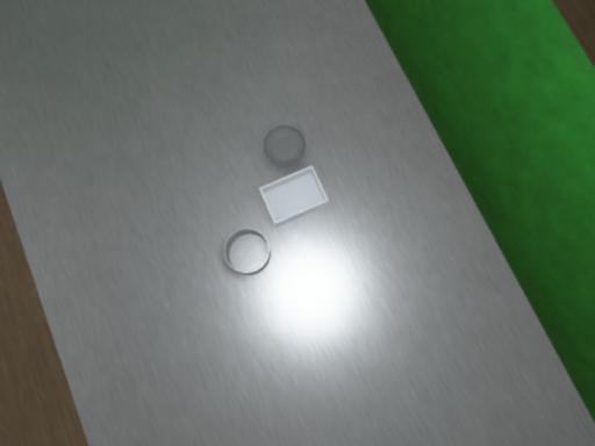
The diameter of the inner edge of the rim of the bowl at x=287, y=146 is 9 cm.
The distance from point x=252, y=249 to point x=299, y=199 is 14 cm.
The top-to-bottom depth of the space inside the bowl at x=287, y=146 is 2 cm.
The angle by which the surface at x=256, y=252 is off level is 0 degrees.
